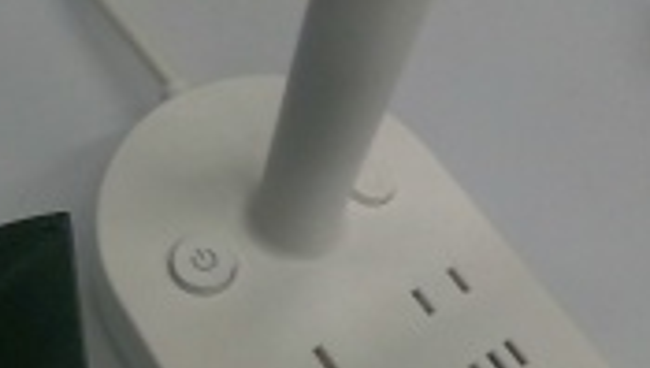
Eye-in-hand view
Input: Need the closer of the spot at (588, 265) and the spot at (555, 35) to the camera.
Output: the spot at (588, 265)
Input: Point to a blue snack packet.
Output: not in frame
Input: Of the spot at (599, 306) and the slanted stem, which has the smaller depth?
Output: the slanted stem
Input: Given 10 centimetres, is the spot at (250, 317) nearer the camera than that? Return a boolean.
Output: false
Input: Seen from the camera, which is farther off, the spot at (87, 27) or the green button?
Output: not in the image
